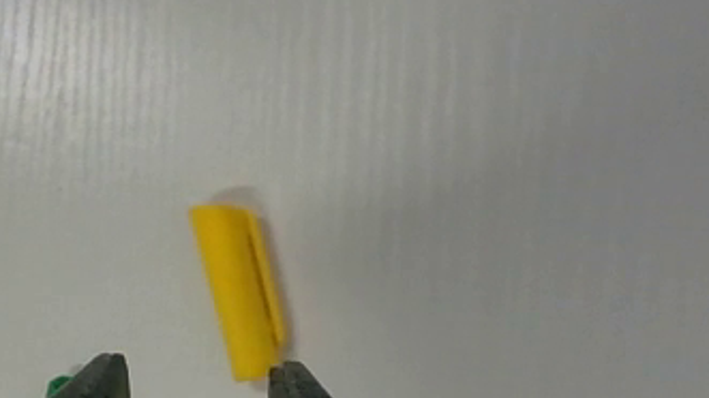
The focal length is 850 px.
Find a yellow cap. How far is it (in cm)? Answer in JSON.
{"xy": [225, 230], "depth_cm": 19.3}
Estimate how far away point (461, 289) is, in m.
0.186
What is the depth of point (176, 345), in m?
0.204
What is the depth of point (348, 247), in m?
0.193
